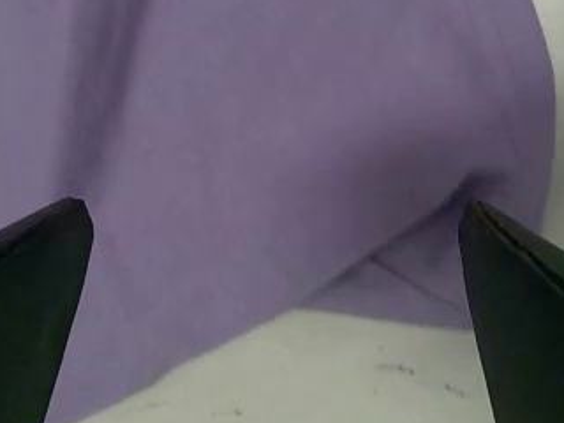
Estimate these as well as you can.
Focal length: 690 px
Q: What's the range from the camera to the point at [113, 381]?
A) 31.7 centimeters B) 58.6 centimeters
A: A) 31.7 centimeters
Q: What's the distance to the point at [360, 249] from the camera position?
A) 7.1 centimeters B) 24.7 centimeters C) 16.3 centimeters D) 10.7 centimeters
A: B) 24.7 centimeters
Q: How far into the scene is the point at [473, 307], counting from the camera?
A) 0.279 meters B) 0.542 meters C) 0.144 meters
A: C) 0.144 meters
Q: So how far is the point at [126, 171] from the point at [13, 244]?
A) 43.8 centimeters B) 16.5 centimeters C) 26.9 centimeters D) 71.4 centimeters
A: B) 16.5 centimeters
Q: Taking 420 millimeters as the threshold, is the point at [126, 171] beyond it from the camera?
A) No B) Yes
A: A) No
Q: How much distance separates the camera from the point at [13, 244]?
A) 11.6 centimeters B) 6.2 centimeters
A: A) 11.6 centimeters
